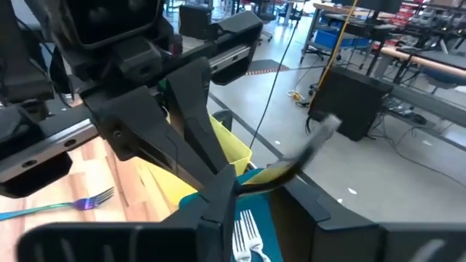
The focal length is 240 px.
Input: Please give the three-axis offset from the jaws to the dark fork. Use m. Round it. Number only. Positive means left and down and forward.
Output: (0.26, 0.20, 0.24)
